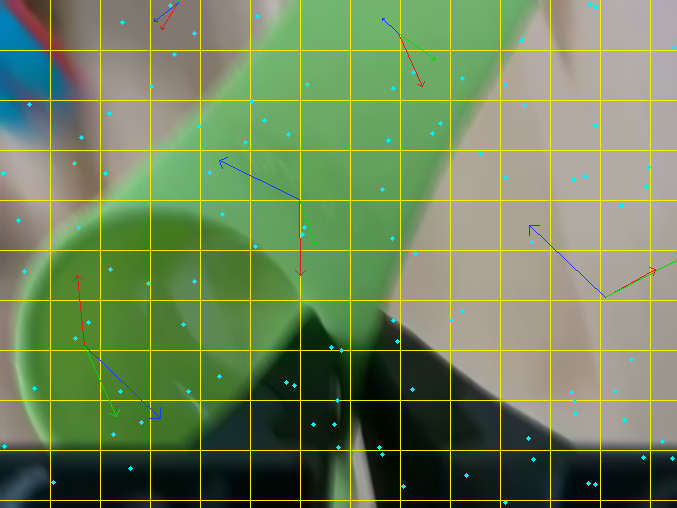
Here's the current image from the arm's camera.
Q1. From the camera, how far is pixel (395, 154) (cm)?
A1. ~9.1 centimetres.

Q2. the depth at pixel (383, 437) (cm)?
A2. ~8.0 centimetres.

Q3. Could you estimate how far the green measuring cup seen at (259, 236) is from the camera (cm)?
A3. ~9.1 centimetres.

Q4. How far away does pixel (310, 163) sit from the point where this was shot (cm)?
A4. ~9.1 centimetres.

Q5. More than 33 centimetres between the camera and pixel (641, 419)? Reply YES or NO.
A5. NO.

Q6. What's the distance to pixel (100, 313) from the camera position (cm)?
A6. ~11.5 centimetres.

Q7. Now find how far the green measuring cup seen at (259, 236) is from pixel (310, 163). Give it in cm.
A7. ~1.5 centimetres.

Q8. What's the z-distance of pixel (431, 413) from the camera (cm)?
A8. ~6.7 centimetres.

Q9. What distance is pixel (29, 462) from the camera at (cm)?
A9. ~3.3 centimetres.

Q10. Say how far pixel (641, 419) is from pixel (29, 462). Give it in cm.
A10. ~25.8 centimetres.

